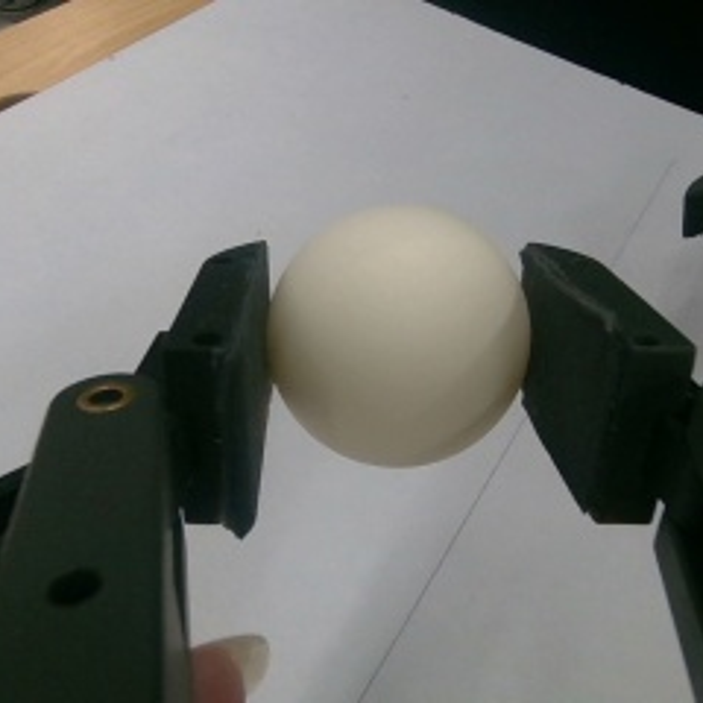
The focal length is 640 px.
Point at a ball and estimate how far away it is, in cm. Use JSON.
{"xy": [399, 329], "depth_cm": 9.9}
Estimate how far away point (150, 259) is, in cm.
27.5
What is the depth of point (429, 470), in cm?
22.9
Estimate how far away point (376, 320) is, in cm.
9.9
